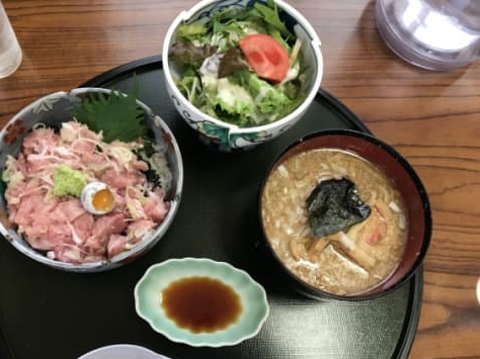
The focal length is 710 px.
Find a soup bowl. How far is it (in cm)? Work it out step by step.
Pixel: (406, 218)
Edges: (260, 194), (428, 237)
Size in the image = √((428 - 260)² + (237 - 194)²) = 173 px
True size ≈ 14.5 cm
Distance = focal length · true size / size in the image = 710 · 14.5 / 173 = 59.5 cm
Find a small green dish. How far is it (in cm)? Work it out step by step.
Pixel: (205, 270)
Edges: (135, 289), (268, 312)
Size in the image = √((268 - 135)² + (312 - 289)²) = 135 px
True size ≈ 11.3 cm
Distance = focal length · true size / size in the image = 710 · 11.3 / 135 = 59.4 cm
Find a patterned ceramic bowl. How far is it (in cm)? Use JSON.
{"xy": [56, 116], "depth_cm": 62.8}
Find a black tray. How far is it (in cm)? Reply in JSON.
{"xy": [197, 230], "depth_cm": 63.3}
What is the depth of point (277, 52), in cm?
60.2
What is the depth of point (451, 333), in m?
0.627
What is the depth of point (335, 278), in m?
0.593
